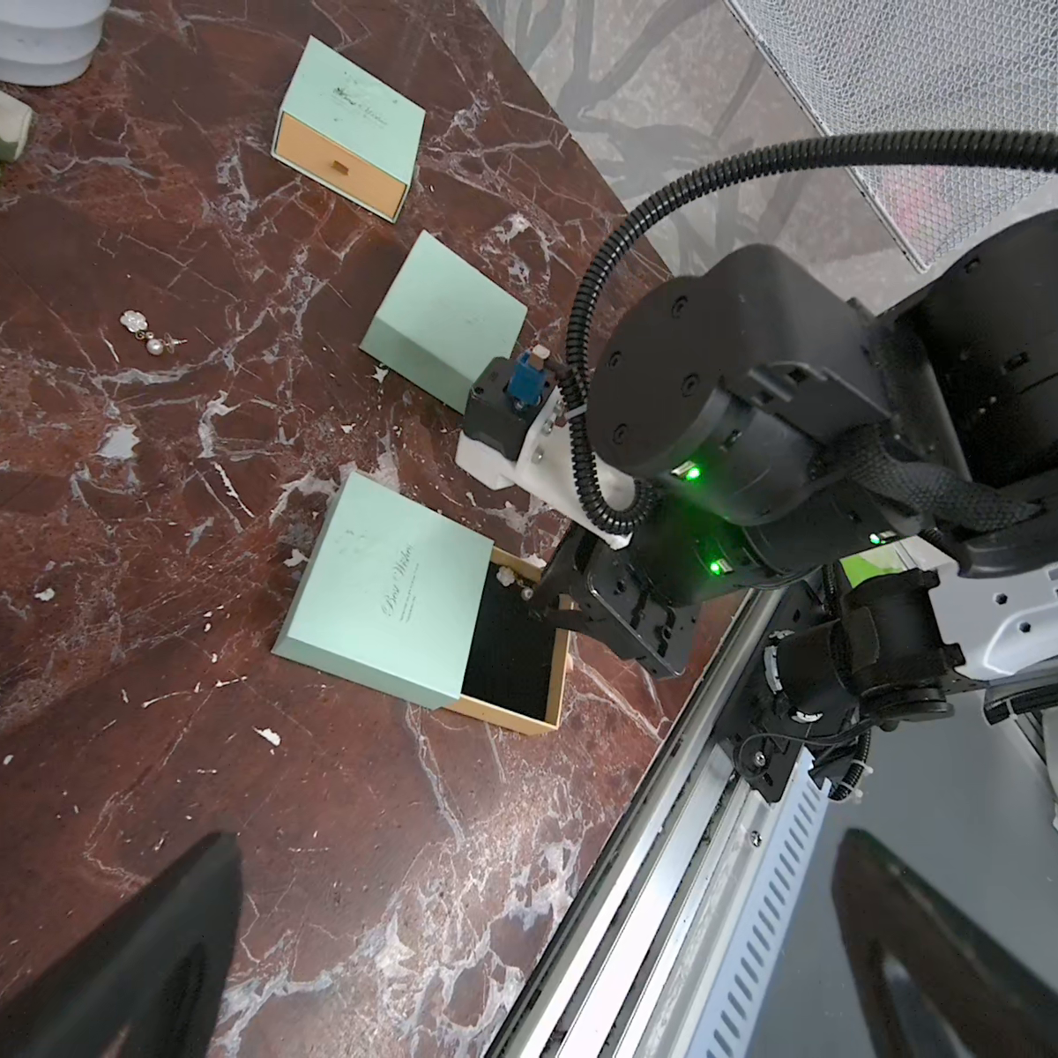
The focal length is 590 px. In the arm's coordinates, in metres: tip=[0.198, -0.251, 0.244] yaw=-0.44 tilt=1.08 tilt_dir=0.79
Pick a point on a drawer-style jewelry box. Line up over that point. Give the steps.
Drawer-style jewelry box: pixel (390, 593)
Going straight down, the gripper lands at: (265, 875)
Error right in the image ≈ 0.030 m
Error up in the image ≈ 0.121 m
Image right, in the arm's axes = (cos(yaw), sin(yaw)) = (cos(-0.44), sin(-0.44)) = (0.905, -0.426)
Image up, in the arm's axes = (-sin(yaw), cos(yaw)) = (0.426, 0.905)
Move = error right × image right + error up × image up = 0.030 × (0.905, -0.426) + 0.121 × (0.426, 0.905) = (0.079, 0.097) m
New position = tip + move = (0.198, -0.251) + (0.079, 0.097) = (0.277, -0.154) m
Length of the move = √(0.079² + 0.097²) = 0.125 m
Lined up already (within 0.02 m)? 0.125 ≥ 0.02, so no
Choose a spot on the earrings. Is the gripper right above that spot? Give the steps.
Earrings: pixel (507, 576)
Going straight down, the gripper lands at: (265, 875)
Error right in the image ≈ 0.107 m
Error up in the image ≈ 0.153 m
Image right, in the arm's axes = (cos(yaw), sin(yaw)) = (cos(-0.44), sin(-0.44)) = (0.905, -0.426)
Image up, in the arm's axes = (-sin(yaw), cos(yaw)) = (0.426, 0.905)
Move = error right × image right + error up × image up = 0.107 × (0.905, -0.426) + 0.153 × (0.426, 0.905) = (0.162, 0.093) m
New position = tip + move = (0.198, -0.251) + (0.162, 0.093) = (0.360, -0.158) m
Length of the move = √(0.162² + 0.093²) = 0.187 m
Lined up (within 0.02 m)? 0.187 ≥ 0.02, so no
